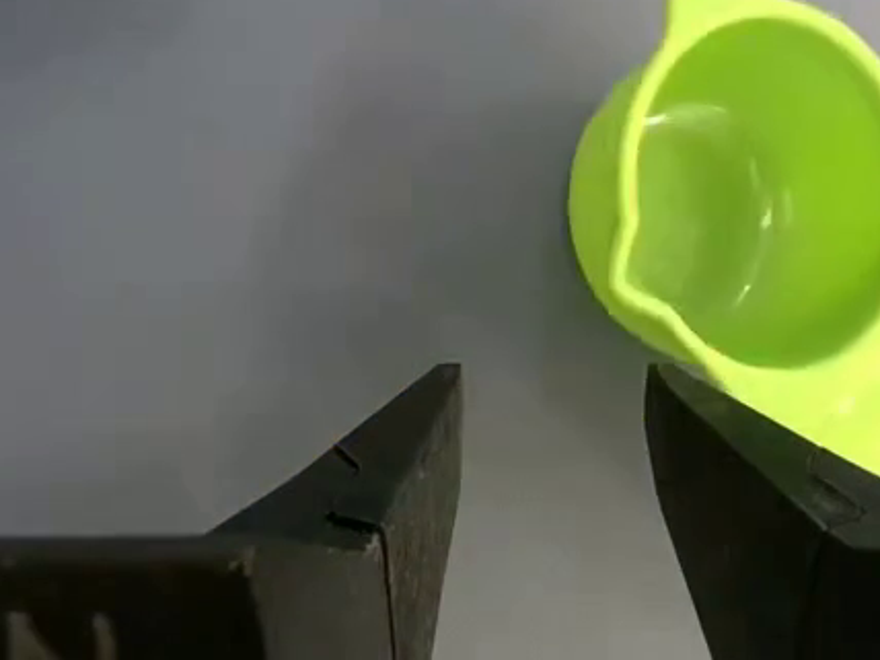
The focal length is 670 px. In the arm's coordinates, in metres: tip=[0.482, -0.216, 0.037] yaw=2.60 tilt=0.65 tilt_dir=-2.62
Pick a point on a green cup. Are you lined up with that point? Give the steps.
Green cup: at (749, 179)
Where the gripper would land if lowered straight down: (516, 401)
Gap right in the image ≈ 0.045 m
Gap up in the image ≈ 0.046 m
Image right, in the arm's axes = (cos(yaw), sin(yaw)) = (cos(2.60), sin(2.60)) = (-0.857, 0.516)
Image up, in the arm's axes = (-sin(yaw), cos(yaw)) = (-0.516, -0.857)
Move = gap right · image right + gap up · image up = 0.045 · (-0.857, 0.516) + 0.046 · (-0.516, -0.857) = (-0.062, -0.016) m
New position = tip + move = (0.482, -0.216) + (-0.062, -0.016) = (0.420, -0.232) m
Distance to move = √((-0.062)² + (-0.016)²) = 0.064 m
Lined up (within 0.02 m)? 0.064 ≥ 0.02, so no
